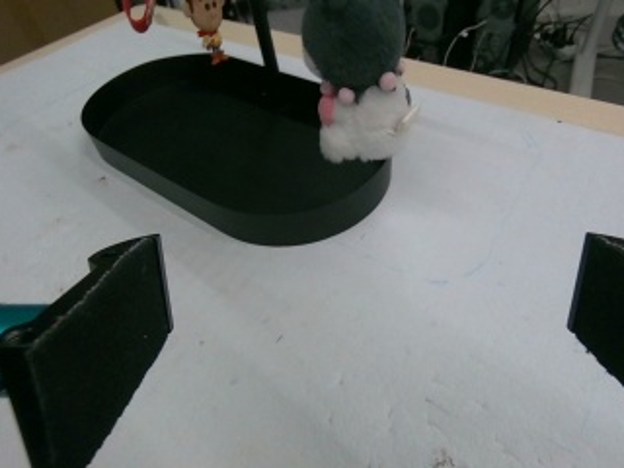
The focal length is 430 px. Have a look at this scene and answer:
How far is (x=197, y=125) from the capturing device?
392 mm

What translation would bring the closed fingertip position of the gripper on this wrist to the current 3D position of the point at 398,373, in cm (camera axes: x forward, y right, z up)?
(10.3, 3.2, -6.5)

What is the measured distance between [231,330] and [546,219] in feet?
0.697

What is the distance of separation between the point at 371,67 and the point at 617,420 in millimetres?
213

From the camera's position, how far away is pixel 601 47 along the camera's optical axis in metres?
1.634

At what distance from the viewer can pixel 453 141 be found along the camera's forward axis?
0.340 meters

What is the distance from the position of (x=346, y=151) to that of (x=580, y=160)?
181mm

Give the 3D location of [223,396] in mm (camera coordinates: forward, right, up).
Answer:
(217, -45, -83)

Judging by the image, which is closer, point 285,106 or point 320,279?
point 320,279

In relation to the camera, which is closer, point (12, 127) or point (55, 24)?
point (12, 127)

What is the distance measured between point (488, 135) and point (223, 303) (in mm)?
246

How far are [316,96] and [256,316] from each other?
0.212m

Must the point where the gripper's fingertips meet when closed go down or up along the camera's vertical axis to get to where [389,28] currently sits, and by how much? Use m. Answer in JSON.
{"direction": "up", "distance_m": 0.118}

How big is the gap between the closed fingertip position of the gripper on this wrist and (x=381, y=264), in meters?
0.155

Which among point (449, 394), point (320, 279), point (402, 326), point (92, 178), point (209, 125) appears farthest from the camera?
point (209, 125)

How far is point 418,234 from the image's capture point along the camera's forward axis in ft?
0.906

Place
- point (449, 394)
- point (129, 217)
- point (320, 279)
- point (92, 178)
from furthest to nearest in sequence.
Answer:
point (92, 178) → point (129, 217) → point (320, 279) → point (449, 394)

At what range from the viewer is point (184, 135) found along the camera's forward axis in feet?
1.261

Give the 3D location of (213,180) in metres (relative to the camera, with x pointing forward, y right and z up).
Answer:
(0.336, -0.077, 0.042)

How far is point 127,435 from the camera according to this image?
8.24 inches

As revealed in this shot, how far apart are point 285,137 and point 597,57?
1832 millimetres

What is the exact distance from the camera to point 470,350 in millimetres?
219

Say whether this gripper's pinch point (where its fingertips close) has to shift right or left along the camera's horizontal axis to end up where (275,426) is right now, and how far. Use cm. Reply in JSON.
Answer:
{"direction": "left", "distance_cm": 2.9}

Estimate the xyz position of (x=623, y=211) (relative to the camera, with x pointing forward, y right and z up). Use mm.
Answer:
(269, 203, 15)

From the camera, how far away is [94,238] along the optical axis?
30.7 centimetres

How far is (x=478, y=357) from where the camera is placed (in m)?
0.215

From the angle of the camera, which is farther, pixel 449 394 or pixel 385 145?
pixel 385 145
